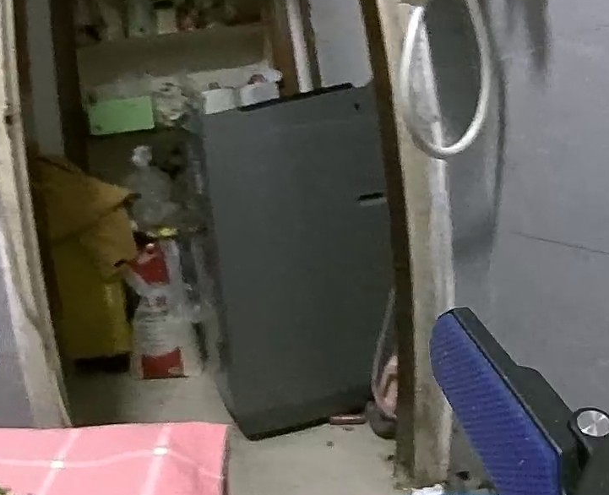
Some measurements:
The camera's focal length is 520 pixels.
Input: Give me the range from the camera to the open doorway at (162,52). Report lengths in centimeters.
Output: It's 194.6 cm away.
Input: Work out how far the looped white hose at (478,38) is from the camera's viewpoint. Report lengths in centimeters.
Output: Its depth is about 75.4 cm.
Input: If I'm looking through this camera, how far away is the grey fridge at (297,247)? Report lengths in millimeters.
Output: Roughly 1247 mm from the viewpoint.
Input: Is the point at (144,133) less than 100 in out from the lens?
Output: Yes.
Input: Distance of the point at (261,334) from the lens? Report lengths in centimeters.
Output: That's 125.7 cm.
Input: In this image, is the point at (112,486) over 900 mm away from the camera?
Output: No.
